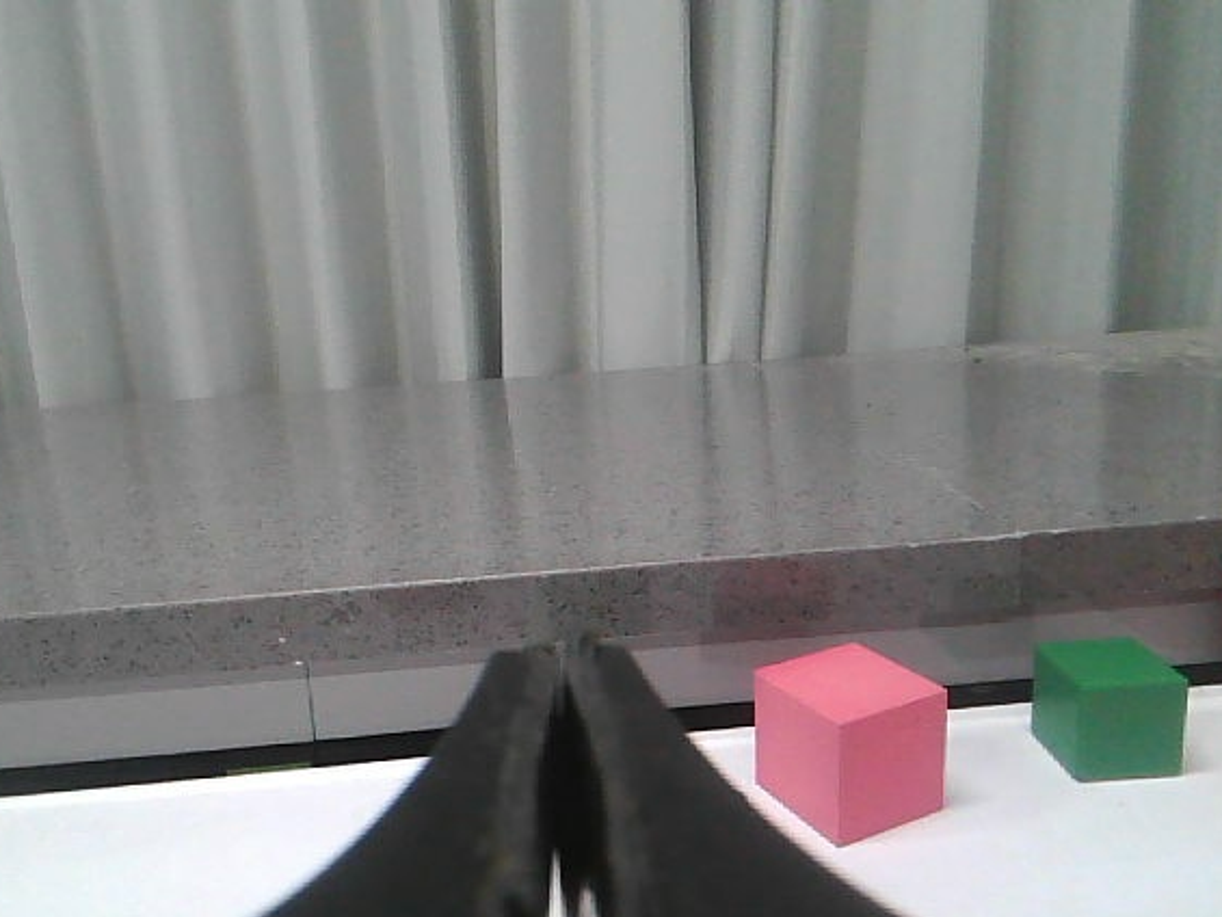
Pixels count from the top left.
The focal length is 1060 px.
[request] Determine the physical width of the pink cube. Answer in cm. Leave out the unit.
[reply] 8.4
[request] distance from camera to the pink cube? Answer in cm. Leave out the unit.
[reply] 44.8
